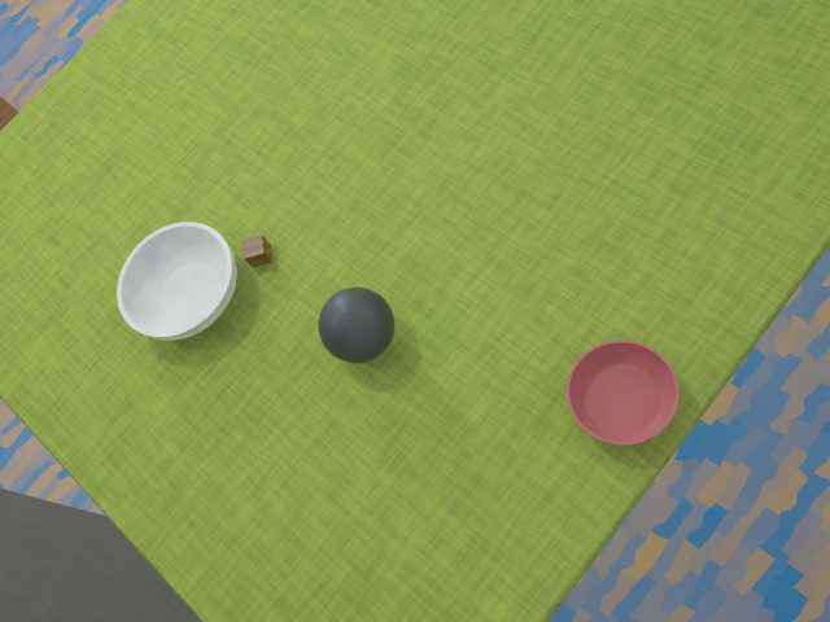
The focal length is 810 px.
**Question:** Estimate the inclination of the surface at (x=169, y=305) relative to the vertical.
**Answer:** Approx. 89°.

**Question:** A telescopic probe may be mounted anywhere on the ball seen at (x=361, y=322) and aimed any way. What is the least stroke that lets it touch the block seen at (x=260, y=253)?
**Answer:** Approx. 4.0 inches.

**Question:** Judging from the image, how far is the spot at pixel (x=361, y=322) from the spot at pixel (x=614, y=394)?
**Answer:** Approx. 8.5 inches.

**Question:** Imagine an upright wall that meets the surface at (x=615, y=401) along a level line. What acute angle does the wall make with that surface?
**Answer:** Approx. 90°.

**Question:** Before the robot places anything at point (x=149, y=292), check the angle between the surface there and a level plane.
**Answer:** Approx. 37°.

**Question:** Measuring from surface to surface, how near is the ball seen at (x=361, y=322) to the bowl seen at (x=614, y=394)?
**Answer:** Approx. 6.1 inches.

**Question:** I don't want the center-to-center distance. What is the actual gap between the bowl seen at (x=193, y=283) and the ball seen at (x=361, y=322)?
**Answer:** Approx. 3.9 inches.

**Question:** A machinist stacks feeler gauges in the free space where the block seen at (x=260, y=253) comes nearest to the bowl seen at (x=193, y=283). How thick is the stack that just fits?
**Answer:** Approx. 0.3 inches.

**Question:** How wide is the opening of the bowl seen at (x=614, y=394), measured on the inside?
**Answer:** Approx. 3.2 inches.

